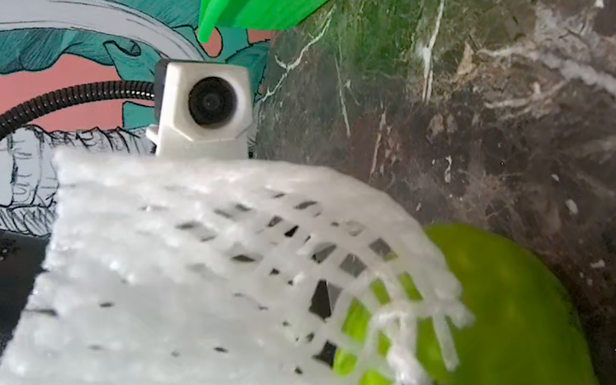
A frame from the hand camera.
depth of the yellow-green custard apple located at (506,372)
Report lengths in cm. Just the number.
11.6
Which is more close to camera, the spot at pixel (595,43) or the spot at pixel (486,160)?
spot at pixel (595,43)
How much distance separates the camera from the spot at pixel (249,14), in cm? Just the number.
45.6
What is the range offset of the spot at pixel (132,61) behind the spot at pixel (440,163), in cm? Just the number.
48.0
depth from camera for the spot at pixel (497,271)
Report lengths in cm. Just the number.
13.0
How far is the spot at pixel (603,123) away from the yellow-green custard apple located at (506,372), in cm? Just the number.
8.0
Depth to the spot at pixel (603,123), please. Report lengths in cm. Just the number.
14.2
